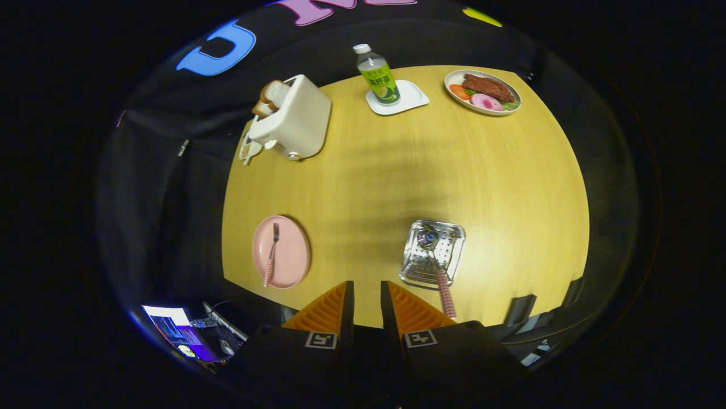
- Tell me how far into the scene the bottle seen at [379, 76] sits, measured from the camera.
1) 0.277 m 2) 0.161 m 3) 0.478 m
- 1)
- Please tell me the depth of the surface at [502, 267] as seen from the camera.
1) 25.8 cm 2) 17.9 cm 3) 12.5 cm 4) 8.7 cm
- 1)
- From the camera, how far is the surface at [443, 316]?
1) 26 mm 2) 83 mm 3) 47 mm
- 2)
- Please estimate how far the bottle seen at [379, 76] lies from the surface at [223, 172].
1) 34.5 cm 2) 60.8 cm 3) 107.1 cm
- 3)
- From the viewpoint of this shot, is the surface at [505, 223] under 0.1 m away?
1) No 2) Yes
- 1)
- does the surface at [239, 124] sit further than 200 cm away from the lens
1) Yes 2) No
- 2)
